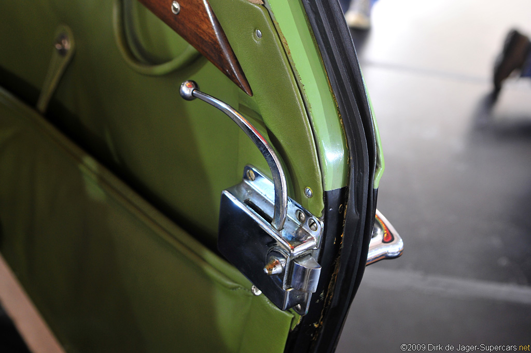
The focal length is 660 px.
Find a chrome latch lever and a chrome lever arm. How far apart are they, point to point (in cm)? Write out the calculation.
Chrome latch lever: pixel (266, 224), depth ≈ 47.1 cm
Chrome lever arm: pixel (257, 139), depth ≈ 45.1 cm
Offset across the image ≈ 6.0 cm
Depth offset = 47.1 - 45.1 = 2.0 cm
Total distance = sqrt(offset across the image^2 + depth offset^2) = sqrt(6.0^2 + 2.0^2) = 6.3 cm
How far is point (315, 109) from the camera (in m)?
0.43
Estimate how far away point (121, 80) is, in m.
0.60
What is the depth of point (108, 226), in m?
0.64
